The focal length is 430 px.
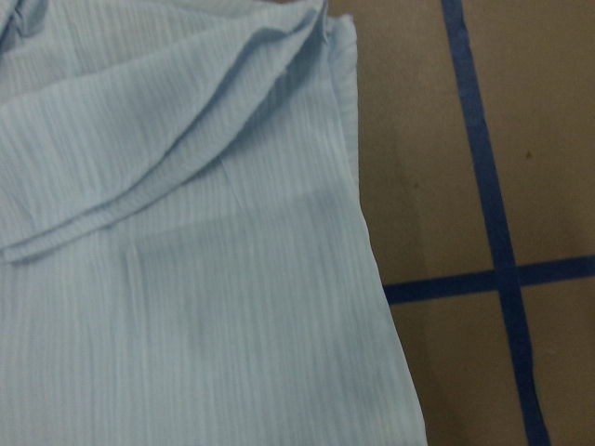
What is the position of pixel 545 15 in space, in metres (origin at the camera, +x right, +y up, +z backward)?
(0.123, 0.103, -0.213)

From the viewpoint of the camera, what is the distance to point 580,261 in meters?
0.200

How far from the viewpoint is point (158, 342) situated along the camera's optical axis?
22.3 cm

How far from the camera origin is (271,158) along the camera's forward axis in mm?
222

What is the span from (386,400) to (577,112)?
0.541 feet

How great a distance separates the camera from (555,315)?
0.199 metres

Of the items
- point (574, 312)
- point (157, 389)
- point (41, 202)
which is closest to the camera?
point (574, 312)

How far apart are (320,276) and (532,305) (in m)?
0.100

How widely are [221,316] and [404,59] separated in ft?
0.530

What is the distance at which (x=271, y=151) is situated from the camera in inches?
8.76

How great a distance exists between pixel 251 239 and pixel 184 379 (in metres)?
0.079

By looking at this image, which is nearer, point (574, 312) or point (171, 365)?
point (574, 312)

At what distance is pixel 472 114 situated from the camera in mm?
213

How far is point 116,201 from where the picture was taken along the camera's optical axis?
235mm

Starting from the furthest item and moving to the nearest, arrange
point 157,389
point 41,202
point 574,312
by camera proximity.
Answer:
point 41,202
point 157,389
point 574,312

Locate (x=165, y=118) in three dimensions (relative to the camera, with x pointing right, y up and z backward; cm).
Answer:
(-7.2, 5.6, -23.5)

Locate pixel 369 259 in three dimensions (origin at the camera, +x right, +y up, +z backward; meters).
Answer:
(0.034, -0.018, -0.204)

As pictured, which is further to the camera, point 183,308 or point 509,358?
point 183,308

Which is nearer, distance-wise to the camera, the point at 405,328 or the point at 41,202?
the point at 405,328

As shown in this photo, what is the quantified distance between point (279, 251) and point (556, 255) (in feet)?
0.431

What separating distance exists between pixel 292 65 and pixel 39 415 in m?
0.228

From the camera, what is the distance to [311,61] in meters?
0.222

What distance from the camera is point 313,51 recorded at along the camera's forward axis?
22.2cm
